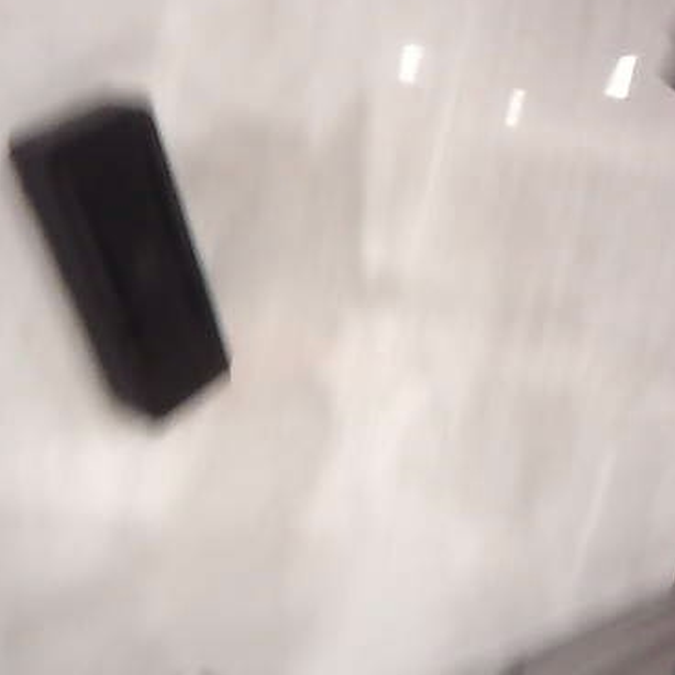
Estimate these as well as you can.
Q: Looking at the black eraser at [116, 252], how wide is it? In inches, please. Leave out the unit.
A: 2.1
Q: For the whiteboard at [433, 400] and the black eraser at [116, 252], whose distance to the camera is larger?
A: whiteboard
Q: How long is the black eraser at [116, 252] from one end to the other? In inches, please. Leave out the unit.
A: 5.0
